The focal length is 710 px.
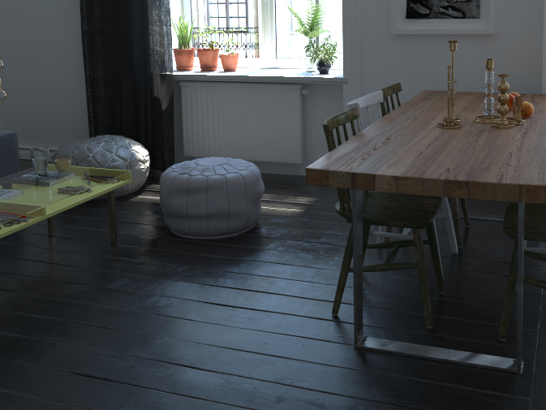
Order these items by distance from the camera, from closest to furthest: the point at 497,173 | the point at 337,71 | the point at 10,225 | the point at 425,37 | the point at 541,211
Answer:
the point at 497,173
the point at 541,211
the point at 10,225
the point at 425,37
the point at 337,71

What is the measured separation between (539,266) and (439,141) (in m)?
0.98

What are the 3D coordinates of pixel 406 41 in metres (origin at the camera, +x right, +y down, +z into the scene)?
(0.91, -1.10, 4.72)

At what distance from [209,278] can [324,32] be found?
2.46 m

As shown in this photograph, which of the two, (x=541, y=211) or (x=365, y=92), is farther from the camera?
(x=365, y=92)

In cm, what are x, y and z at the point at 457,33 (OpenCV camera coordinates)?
(122, -111, 454)

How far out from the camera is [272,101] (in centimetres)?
526

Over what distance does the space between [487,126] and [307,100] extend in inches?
82.6

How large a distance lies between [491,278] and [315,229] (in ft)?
3.69

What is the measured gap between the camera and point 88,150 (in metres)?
4.88

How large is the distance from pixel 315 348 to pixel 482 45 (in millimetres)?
2593

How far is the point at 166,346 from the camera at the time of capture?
9.61 ft

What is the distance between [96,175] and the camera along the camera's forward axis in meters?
11.2

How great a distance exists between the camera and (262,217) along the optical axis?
448 cm

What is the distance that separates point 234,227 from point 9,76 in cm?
312

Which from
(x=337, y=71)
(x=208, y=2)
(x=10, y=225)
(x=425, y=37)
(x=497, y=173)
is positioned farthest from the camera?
(x=208, y=2)

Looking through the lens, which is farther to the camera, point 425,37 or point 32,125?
point 32,125

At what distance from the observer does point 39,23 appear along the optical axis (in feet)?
19.2

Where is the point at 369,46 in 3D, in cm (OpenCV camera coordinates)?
(67, -109, 483)

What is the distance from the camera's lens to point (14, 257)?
394cm

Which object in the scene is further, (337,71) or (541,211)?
(337,71)

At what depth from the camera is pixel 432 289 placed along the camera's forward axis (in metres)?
3.34

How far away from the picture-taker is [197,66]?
19.5ft
